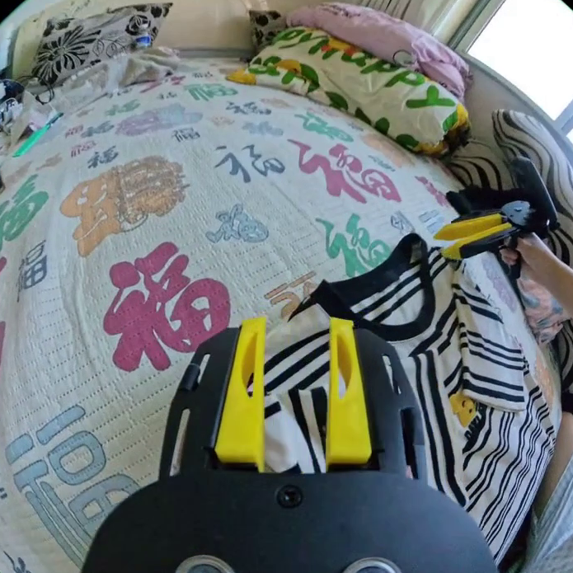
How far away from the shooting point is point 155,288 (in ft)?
0.72

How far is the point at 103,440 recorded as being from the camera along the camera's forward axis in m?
0.13

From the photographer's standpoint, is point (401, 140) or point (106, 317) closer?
point (106, 317)

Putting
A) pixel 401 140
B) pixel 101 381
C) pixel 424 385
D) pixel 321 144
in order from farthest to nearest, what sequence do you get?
pixel 401 140
pixel 321 144
pixel 424 385
pixel 101 381

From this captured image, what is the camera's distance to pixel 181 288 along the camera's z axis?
227 mm

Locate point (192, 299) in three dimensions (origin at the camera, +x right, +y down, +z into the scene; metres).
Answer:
(-0.095, 0.012, 0.223)

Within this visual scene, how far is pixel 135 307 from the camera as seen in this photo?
203 mm

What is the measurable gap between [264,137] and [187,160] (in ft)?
0.58

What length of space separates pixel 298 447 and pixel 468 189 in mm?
896

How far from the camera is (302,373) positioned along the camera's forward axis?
210mm

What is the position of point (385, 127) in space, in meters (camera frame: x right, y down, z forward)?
(0.337, -0.571, 0.671)

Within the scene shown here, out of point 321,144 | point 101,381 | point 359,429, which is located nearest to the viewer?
point 359,429

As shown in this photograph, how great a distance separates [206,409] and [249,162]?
0.39 metres

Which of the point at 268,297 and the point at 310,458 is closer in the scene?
the point at 310,458

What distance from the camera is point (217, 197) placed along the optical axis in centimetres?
30.4

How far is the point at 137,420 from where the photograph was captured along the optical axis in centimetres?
15.3

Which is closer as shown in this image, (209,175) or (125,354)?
(125,354)

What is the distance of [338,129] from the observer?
1.860ft

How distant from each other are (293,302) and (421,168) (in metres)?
0.71

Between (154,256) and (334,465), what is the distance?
260 millimetres

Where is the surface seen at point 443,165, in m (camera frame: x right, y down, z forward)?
(0.647, -0.533, 0.777)

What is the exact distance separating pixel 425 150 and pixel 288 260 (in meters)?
0.80

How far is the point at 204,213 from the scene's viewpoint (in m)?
0.28
